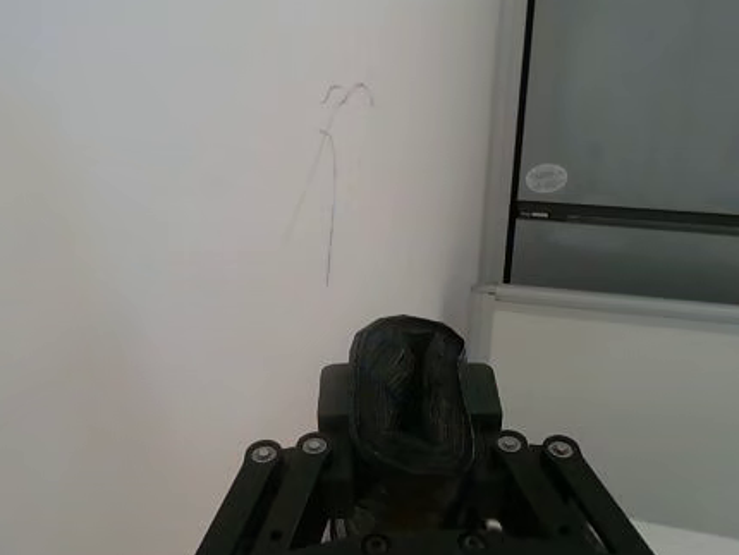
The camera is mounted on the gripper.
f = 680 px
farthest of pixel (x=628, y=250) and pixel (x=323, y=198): Pixel (x=628, y=250)
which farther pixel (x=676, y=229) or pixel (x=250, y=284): Pixel (x=676, y=229)
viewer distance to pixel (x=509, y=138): 1.5m
